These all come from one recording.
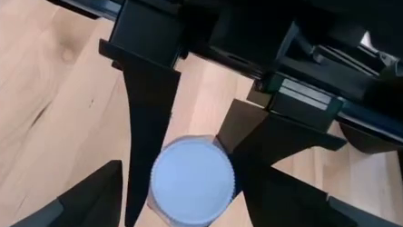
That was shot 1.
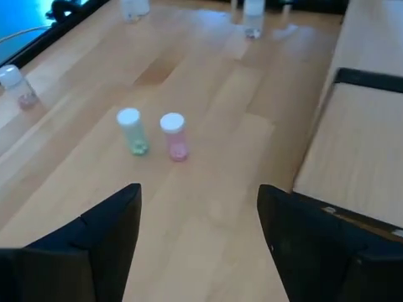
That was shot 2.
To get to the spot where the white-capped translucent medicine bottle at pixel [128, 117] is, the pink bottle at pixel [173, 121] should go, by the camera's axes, 52 millimetres to the left, 6 millimetres up and 12 millimetres forward.
